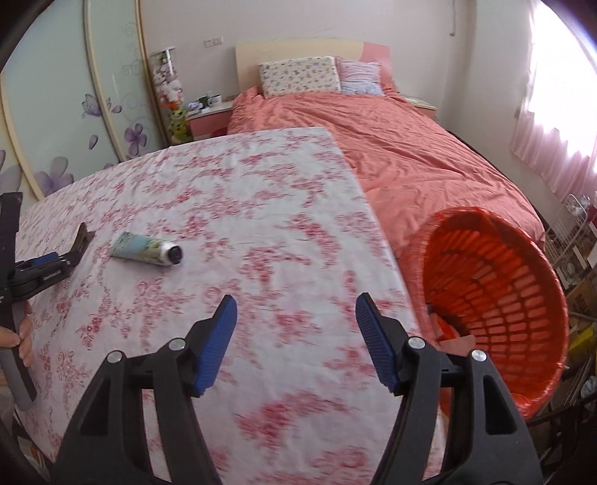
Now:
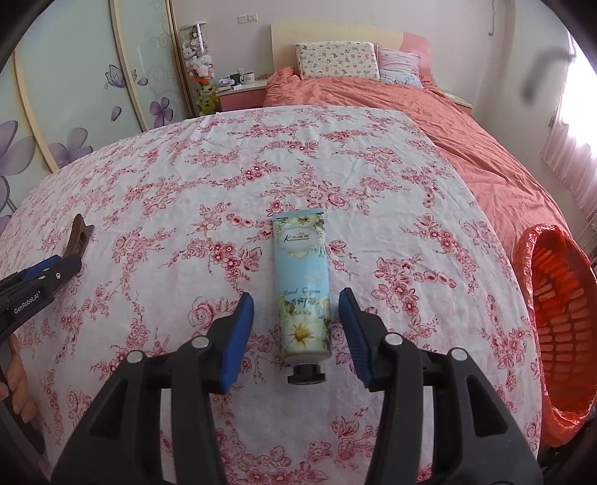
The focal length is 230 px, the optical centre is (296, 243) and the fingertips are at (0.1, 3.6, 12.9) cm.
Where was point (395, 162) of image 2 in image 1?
[291, 175]
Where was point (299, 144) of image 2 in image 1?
[220, 171]
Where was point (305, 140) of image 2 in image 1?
[226, 167]
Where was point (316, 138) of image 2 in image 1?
[235, 164]
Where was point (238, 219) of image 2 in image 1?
[168, 230]
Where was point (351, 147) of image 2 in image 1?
[259, 168]
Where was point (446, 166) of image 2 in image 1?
[342, 171]
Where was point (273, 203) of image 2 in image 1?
[191, 217]
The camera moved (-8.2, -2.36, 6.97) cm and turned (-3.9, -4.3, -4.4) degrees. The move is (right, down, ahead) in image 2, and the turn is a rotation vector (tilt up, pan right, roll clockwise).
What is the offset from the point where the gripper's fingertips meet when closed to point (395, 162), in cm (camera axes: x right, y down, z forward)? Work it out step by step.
Same point in image 1: (291, 175)
Lens distortion: too large to triangulate
Estimated depth ~ 21.5 cm
Right of the camera ~ 10.3 cm
Down from the camera ~ -8.5 cm
From the fingertips = (right, down, depth) - fingertips = (10.3, -8.5, 21.5) - (0.1, 3.6, 12.9) = (10.2, -12.1, 8.6) cm
Between the fingers? no
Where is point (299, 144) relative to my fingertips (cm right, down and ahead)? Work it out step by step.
Same point in image 1: (220, 171)
Lens distortion: too large to triangulate
Estimated depth ~ 24.2 cm
Right of the camera ~ 0.3 cm
Down from the camera ~ -11.2 cm
From the fingertips = (right, down, depth) - fingertips = (0.3, -11.2, 24.2) - (0.1, 3.6, 12.9) = (0.2, -14.8, 11.3) cm
Between the fingers? no
